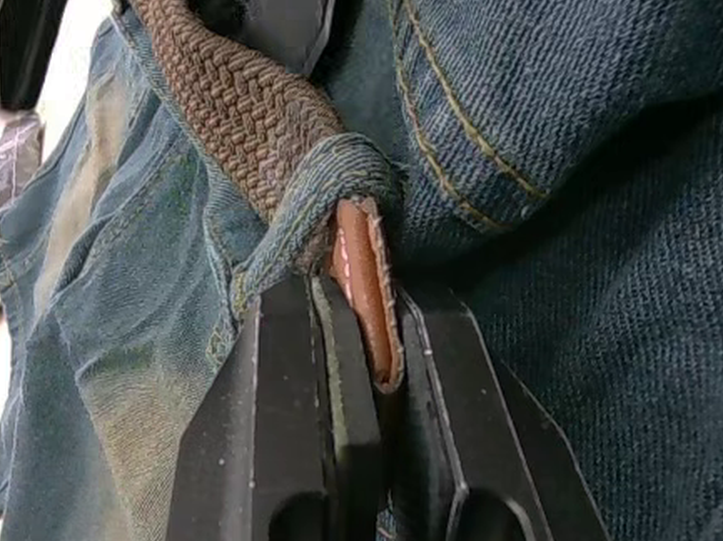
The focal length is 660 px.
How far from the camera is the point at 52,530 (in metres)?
0.267

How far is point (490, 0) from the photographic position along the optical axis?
9.1 cm

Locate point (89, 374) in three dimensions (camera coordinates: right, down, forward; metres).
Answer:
(-0.096, 0.036, 0.224)

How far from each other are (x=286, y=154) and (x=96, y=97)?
1.018 feet

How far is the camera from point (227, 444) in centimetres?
6.2

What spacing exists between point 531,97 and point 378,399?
0.137ft

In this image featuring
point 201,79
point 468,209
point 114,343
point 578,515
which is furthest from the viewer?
point 114,343

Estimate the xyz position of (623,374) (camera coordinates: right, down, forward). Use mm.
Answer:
(34, 14, 89)

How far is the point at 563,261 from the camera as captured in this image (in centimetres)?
9.8

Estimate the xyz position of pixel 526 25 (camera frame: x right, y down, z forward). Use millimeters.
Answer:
(21, -31, 86)

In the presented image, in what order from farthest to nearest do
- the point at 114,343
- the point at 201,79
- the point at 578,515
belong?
the point at 114,343
the point at 201,79
the point at 578,515

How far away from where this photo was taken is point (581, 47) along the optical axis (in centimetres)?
7.9

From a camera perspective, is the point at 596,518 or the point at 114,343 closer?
the point at 596,518

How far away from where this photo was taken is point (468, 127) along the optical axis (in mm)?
90

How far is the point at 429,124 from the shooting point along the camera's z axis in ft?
0.314

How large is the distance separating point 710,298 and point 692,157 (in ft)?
0.059

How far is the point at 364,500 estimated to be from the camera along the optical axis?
0.065m

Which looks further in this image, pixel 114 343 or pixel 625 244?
pixel 114 343

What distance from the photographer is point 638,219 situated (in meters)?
0.091

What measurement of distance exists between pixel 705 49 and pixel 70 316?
22.1 cm

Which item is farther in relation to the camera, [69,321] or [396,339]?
[69,321]

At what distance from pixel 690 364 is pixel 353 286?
0.139ft
